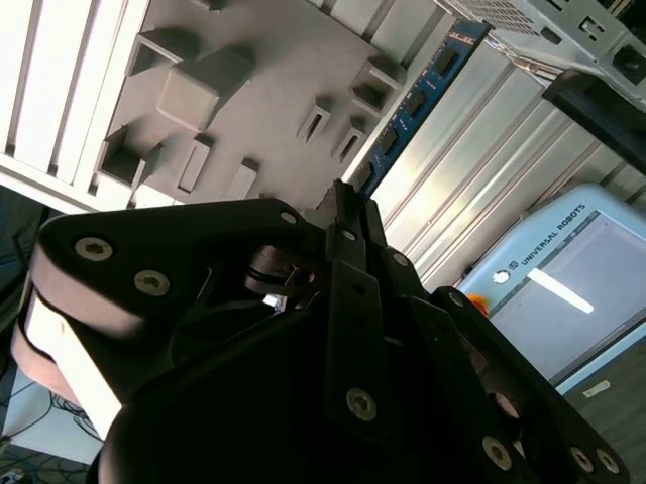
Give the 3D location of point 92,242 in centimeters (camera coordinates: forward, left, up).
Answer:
(7.7, 4.4, -0.1)

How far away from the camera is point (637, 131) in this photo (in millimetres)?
218

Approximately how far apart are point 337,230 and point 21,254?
156.7 cm

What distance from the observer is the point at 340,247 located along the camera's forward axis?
11.7cm

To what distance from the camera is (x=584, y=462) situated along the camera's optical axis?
0.274 feet

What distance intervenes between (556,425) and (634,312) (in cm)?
48.8

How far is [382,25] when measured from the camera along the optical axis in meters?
0.322

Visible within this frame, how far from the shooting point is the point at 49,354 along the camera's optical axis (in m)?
0.081

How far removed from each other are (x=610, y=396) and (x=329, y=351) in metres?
2.424

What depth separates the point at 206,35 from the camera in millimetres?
321

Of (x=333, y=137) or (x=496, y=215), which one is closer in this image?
(x=333, y=137)

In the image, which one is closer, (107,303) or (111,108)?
(107,303)

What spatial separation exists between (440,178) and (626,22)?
182 millimetres

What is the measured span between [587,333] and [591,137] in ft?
0.788

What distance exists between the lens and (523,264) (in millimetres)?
408

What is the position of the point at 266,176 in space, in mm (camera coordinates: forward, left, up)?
(385, 53, 60)

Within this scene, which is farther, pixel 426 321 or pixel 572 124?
pixel 572 124

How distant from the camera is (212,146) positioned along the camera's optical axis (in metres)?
0.369

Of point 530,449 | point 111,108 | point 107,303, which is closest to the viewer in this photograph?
point 107,303

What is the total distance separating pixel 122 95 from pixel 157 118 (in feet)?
0.111

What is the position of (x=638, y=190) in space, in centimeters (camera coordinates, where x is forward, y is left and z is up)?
(39.6, -31.7, 4.9)

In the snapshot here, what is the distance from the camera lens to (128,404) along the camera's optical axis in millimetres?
58

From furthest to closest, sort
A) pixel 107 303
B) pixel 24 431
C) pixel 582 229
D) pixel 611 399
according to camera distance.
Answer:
pixel 611 399 > pixel 24 431 > pixel 582 229 > pixel 107 303
